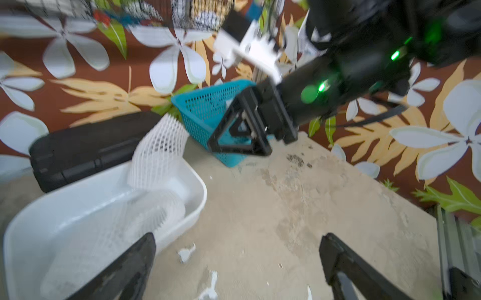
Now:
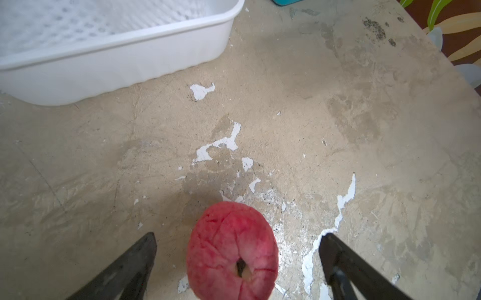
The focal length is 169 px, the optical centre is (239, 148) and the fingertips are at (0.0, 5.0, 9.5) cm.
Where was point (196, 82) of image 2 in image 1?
[182, 247]
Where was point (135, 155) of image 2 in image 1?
out of view
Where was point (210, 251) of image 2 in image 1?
out of view
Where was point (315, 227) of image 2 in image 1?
out of view
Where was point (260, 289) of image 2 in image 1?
out of view
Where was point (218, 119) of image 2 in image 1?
[200, 274]
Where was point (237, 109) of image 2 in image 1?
[213, 259]
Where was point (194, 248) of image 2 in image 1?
out of view
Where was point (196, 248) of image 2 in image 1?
out of view
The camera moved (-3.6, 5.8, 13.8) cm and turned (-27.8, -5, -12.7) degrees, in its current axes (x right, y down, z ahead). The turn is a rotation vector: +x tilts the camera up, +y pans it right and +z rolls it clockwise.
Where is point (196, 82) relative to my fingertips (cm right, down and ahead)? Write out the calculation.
Match in image 1: (182, 247)
Lens distortion: small, but non-square pixels can throw off triangulation
Estimated depth ≈ 20.3 cm
Right of the camera ≈ -5.2 cm
Down from the camera ≈ -7.4 cm
Offset = (right, down, depth) − fingertips = (-5.2, -7.4, 20.3) − (0.0, 5.0, 9.5) = (-5.2, -12.4, 10.8) cm
Between the fingers? no
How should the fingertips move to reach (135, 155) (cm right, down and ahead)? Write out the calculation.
Match in image 1: out of view, so can't triangulate
Estimated depth ≈ 16.3 cm
Right of the camera = (x − centre x) × depth ÷ focal length = (135 − 239) × 16.3 ÷ 169 = -10.0 cm
Down from the camera = (y − centre y) × depth ÷ focal length = (155 − 148) × 16.3 ÷ 169 = 0.7 cm
Offset = (right, down, depth) − fingertips = (-10.0, 0.7, 16.3) − (0.0, 5.0, 9.5) = (-10.0, -4.3, 6.8) cm
Between the fingers? no
